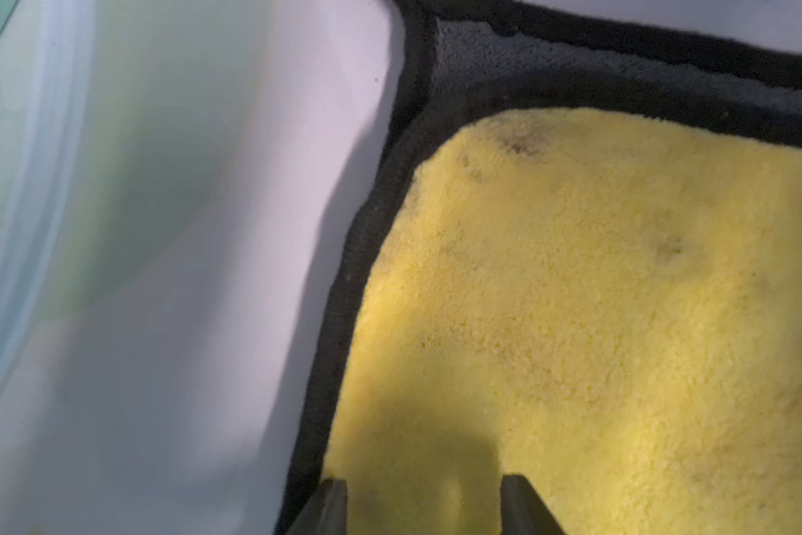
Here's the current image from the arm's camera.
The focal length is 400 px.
| the yellow dishcloth vertical displacement from fingertip boresight, wrist camera (centimetres) | up: 2.9 |
| the yellow dishcloth range from camera (centimetres) | 9.9 |
| the yellow dishcloth offset from gripper (L/R) (centimetres) | right: 6.3 |
